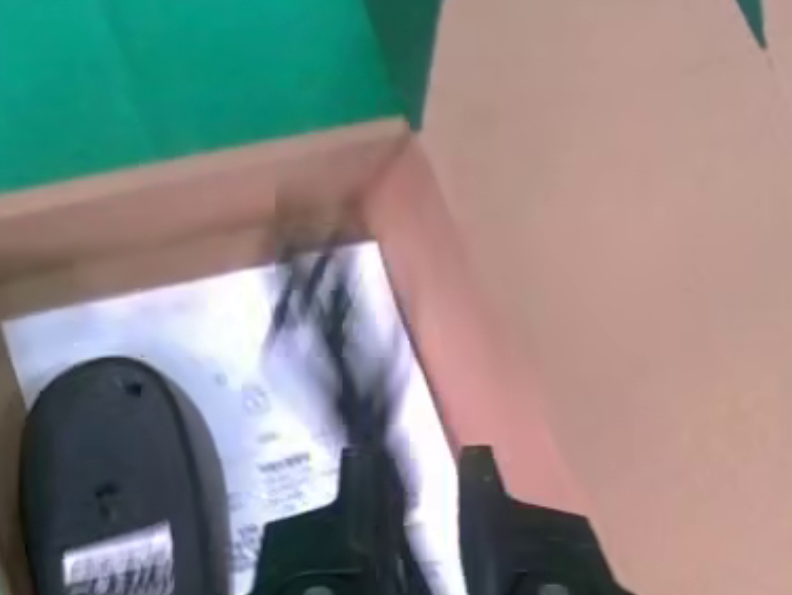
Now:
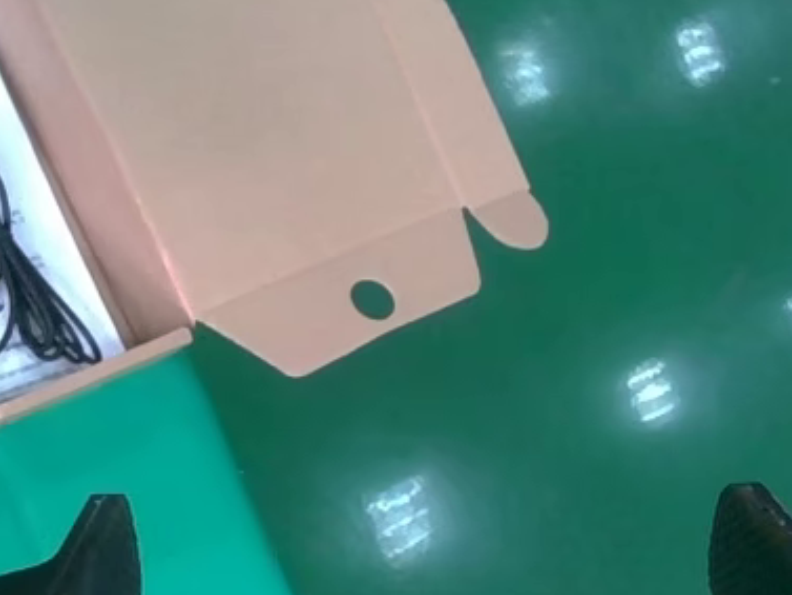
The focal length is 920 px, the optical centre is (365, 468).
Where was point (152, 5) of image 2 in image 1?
[624, 322]
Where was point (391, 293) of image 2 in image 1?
out of view
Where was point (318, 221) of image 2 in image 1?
out of view
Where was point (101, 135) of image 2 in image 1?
[563, 493]
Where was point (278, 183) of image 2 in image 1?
[762, 537]
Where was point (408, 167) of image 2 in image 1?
out of view
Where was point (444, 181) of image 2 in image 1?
out of view
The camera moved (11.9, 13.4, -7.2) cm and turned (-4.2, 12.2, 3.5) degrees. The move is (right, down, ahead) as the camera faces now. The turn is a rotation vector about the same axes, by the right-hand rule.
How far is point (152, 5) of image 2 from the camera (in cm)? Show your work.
Match in image 1: (624, 322)
Lens distortion: small
Corrected for the turn = (624, 322) rotated by (4.2, -12.2, -3.5) degrees = (413, 249)
Shift in x = 413 - 152 = 261 px
Pixels from centre = 413 - 365 = 48 px
Depth = (focal length * move right - pixels from centre * move ahead) / shift = (920 * 11.9 - 48 * (-7.2)) / 261 = (10948 - (-345.6)) / 261 = 11293.6 / 261 = 43.3 cm
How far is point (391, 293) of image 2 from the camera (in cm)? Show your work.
Match in image 1: out of view, so can't triangulate
Depth ~ 47.9 cm
